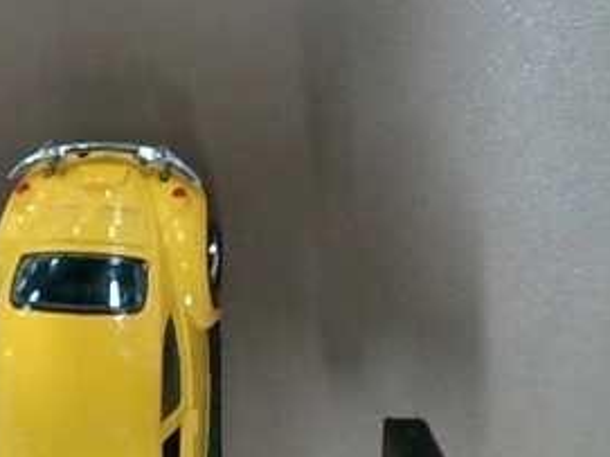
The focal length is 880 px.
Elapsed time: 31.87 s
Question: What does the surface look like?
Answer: It is a plain, greyish surface with a slight sheen and soft shadows.

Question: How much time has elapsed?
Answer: The elapsed time is 31.87 s.

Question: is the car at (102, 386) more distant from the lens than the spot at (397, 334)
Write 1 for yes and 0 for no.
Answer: 0

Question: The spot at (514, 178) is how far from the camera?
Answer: Approx. 0.184 m

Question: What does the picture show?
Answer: A yellow toy Beetle car sits at the left on a plain grey surface, with a small black object at the bottom edge.

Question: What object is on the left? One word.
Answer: Car

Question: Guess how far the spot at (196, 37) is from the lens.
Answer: Approx. 0.178 m

